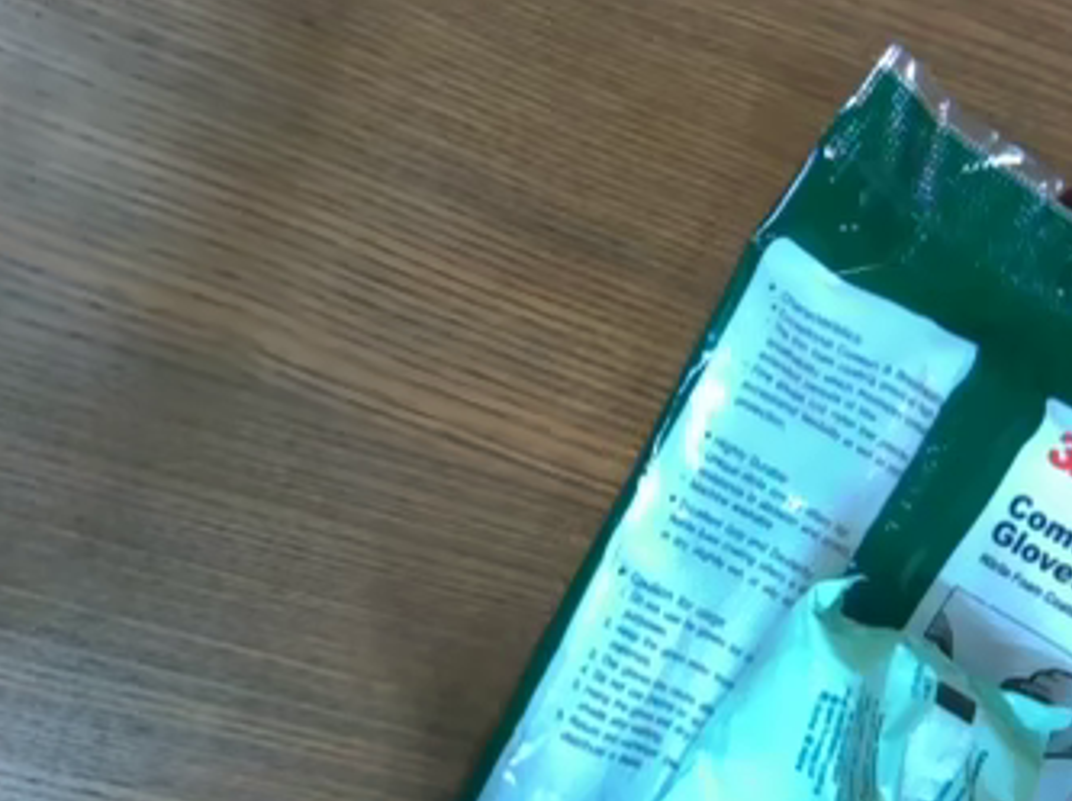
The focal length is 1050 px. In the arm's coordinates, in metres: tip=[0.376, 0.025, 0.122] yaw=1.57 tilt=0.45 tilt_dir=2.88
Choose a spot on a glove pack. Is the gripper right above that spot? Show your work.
Glove pack: at (938, 538)
Where the gripper would land: (472, 520)
Offset right in the image ~ 0.102 m
Offset up in the image ~ -0.003 m
Image right, in the arm's axes = (cos(yaw), sin(yaw)) = (cos(1.57), sin(1.57)) = (0.001, 1.000)
Image up, in the arm's axes = (-sin(yaw), cos(yaw)) = (-1.000, 0.001)
Move = offset right * image right + offset up * image up = 0.102 * (0.001, 1.000) + (-0.003) * (-1.000, 0.001) = (0.003, 0.102) m
Goal = tip + move = (0.376, 0.025) + (0.003, 0.102) = (0.379, 0.127) m
Length of the move = sqrt(0.003**2 + 0.102**2) = 0.102 m
Lined up (within 0.02 m)? 0.102 >= 0.02, so no
